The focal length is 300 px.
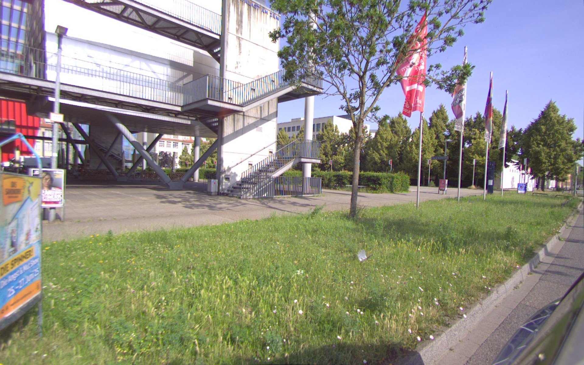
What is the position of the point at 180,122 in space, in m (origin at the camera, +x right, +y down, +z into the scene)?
(-6.45, -3.28, 18.16)

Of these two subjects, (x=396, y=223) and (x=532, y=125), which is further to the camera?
(x=532, y=125)

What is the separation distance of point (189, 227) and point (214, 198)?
809 cm

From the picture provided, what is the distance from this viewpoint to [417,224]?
25.8 feet

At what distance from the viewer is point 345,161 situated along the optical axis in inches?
2292

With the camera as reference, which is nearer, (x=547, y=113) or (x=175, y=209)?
(x=175, y=209)

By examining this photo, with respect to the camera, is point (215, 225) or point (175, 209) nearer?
point (215, 225)

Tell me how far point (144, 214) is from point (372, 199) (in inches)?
513

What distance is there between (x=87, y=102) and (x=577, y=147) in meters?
53.3

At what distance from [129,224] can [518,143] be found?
4521 centimetres

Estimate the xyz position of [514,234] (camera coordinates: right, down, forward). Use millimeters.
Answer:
(4758, 1112, 6356)

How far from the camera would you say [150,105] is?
13.8 m

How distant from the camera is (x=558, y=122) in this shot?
1408 inches

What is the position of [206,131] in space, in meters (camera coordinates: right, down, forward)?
(-5.65, -3.18, 21.03)

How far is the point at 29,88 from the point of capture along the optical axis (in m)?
12.1

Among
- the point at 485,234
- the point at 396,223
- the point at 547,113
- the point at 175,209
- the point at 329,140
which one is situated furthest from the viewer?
the point at 329,140

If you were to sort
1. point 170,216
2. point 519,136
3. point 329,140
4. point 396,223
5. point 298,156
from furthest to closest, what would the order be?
1. point 329,140
2. point 519,136
3. point 298,156
4. point 170,216
5. point 396,223

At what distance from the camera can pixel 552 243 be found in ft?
22.2

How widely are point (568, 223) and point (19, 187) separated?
13703 mm

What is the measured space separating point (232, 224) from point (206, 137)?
18.5 m

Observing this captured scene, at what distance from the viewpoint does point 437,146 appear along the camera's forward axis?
48.6 m

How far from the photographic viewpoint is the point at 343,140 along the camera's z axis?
212 feet

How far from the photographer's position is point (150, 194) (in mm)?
15419
